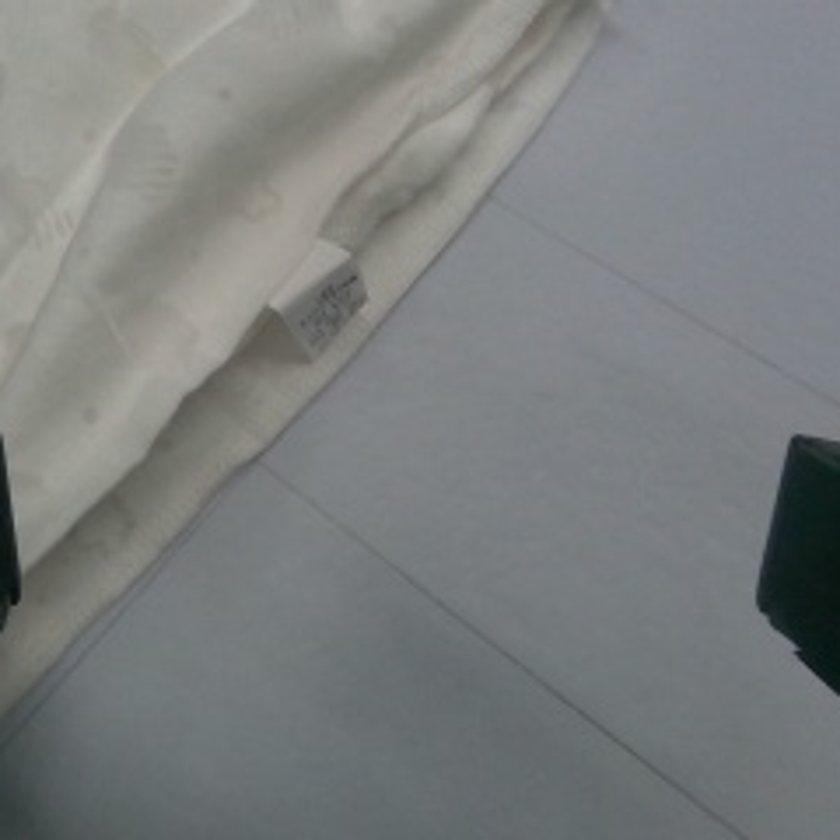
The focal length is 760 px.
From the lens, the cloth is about 15 cm away.
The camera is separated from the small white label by 16 cm.
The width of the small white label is 2 cm.
